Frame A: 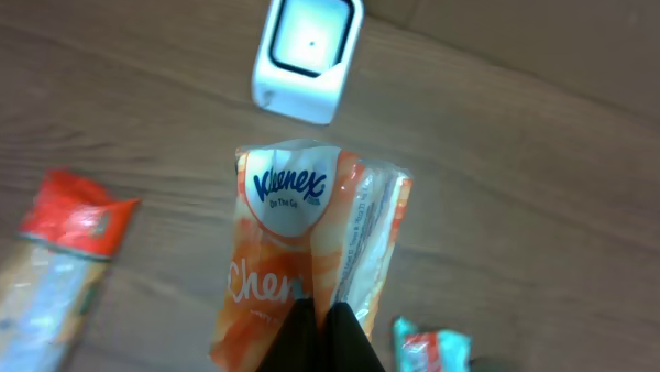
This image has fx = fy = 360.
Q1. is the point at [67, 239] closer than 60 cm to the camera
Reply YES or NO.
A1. YES

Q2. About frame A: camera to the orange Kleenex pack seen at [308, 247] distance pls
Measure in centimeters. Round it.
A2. ~9 cm

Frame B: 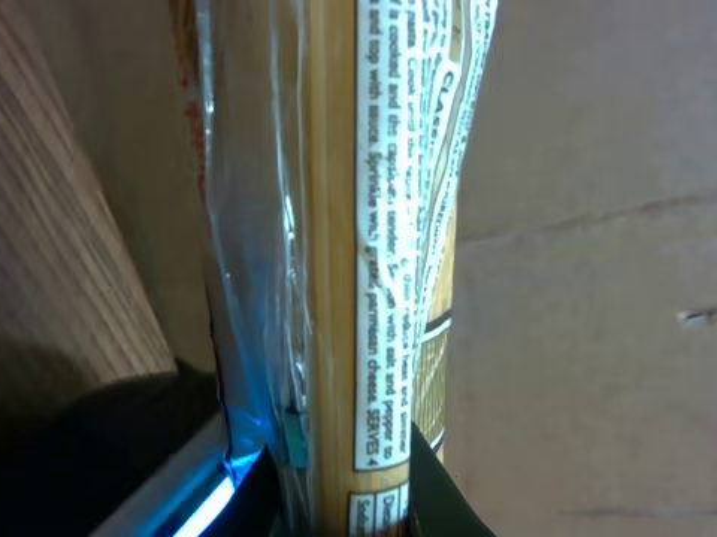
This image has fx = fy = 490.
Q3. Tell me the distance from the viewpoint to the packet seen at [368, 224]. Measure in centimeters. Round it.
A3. ~6 cm

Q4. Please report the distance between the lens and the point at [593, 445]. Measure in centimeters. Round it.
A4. ~21 cm

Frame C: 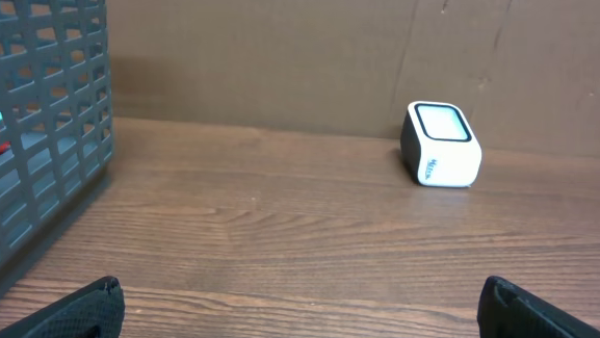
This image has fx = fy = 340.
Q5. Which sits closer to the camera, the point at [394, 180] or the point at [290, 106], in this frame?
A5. the point at [394, 180]

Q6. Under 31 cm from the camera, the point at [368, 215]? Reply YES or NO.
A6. NO

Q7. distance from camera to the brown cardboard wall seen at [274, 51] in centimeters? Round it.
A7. ~57 cm

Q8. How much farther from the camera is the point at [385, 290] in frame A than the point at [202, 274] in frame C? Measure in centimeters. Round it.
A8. 7 cm

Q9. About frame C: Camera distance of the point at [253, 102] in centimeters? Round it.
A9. ~61 cm

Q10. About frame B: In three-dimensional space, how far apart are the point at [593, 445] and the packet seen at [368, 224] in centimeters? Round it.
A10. ~21 cm

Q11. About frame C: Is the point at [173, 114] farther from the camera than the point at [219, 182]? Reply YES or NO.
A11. YES

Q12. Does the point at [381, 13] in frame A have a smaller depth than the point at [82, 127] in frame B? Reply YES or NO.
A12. NO

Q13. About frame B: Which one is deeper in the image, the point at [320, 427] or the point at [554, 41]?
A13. the point at [554, 41]

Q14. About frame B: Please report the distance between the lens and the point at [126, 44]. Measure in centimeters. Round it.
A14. ~19 cm

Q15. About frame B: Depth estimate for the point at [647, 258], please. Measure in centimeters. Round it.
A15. ~18 cm

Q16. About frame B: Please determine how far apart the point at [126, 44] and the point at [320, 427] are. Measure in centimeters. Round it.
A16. ~19 cm

